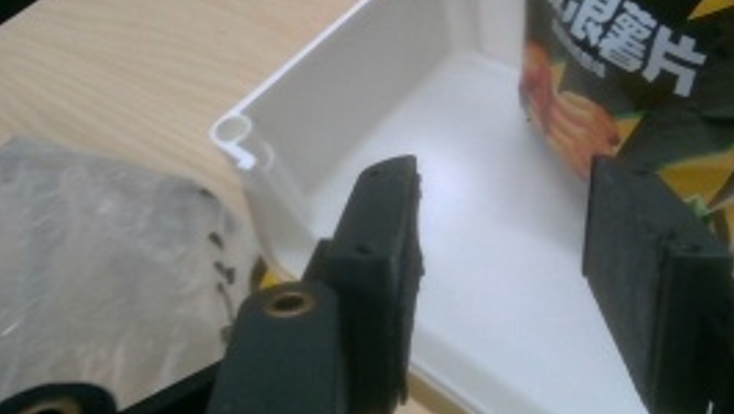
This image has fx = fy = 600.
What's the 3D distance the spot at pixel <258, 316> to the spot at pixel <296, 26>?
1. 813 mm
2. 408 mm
2. 408 mm
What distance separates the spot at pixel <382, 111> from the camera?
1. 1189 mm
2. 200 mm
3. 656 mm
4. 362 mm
4. 362 mm
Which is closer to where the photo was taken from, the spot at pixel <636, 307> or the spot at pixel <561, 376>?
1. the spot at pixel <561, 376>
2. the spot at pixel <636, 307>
2. the spot at pixel <636, 307>
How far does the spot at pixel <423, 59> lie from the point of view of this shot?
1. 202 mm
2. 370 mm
2. 370 mm
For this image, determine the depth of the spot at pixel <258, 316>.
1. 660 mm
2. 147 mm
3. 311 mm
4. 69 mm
4. 69 mm
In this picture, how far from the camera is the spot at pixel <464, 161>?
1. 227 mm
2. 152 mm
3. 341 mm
3. 341 mm
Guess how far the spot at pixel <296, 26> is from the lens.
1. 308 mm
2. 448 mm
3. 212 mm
2. 448 mm
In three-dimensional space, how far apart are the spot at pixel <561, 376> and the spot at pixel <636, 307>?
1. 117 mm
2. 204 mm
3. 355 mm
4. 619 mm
2. 204 mm
